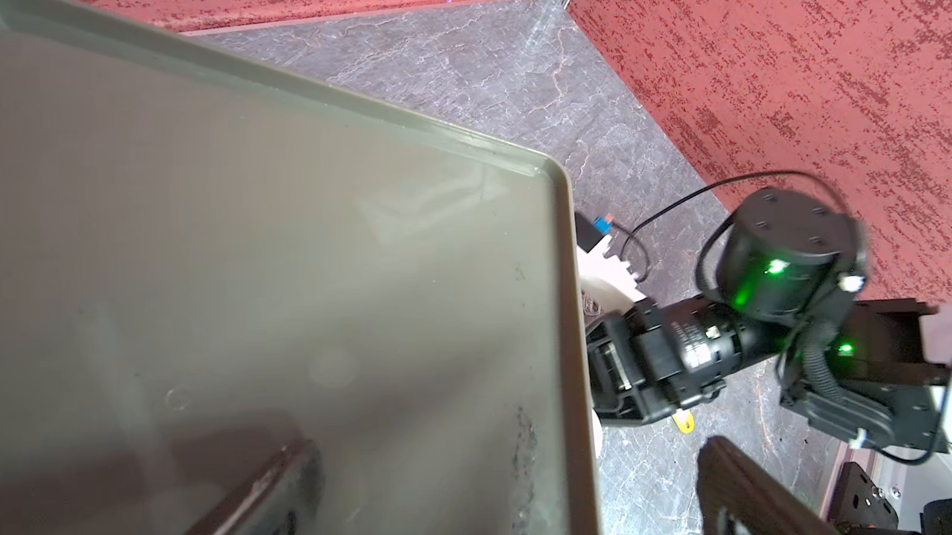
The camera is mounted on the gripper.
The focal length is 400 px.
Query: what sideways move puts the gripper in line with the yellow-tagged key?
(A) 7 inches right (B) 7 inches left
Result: A
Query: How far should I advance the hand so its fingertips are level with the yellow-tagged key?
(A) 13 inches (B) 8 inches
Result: B
